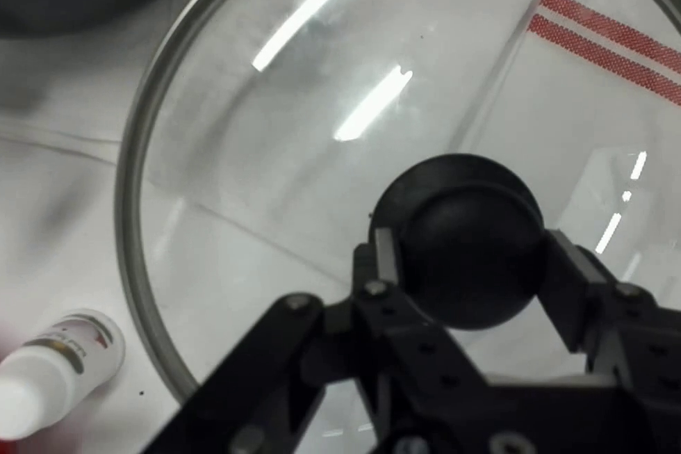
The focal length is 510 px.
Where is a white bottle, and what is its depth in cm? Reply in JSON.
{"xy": [55, 370], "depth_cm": 23.9}
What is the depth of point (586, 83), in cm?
27.6
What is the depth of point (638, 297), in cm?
12.4
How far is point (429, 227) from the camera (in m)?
0.154
